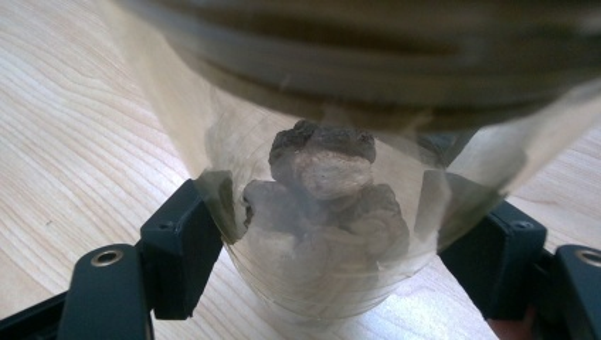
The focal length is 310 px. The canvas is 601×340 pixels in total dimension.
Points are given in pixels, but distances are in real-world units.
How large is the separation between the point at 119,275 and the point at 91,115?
221 millimetres

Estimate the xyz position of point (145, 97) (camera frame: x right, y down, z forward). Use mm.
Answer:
(-123, -58, 243)

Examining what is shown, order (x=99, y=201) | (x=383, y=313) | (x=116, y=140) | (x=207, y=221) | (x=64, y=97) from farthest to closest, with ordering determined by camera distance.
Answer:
1. (x=64, y=97)
2. (x=116, y=140)
3. (x=99, y=201)
4. (x=383, y=313)
5. (x=207, y=221)

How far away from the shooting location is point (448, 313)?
16.0cm

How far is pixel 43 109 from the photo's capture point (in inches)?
9.21

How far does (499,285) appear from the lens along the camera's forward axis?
70 mm

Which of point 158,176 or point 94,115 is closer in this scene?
point 158,176

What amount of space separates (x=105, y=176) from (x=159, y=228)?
167 mm

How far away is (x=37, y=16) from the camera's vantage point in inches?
11.82

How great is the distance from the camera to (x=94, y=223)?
18.4 centimetres

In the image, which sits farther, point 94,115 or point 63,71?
point 63,71

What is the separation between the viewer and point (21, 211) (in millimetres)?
188

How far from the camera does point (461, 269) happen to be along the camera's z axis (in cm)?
8.4

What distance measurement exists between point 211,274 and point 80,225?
88mm

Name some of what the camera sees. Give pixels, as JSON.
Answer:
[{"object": "jar", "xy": [326, 213]}]

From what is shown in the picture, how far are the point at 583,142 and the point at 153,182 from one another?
30.4cm

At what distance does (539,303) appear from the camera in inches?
2.61

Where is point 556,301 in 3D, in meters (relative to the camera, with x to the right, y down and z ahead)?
(0.051, 0.026, 0.061)
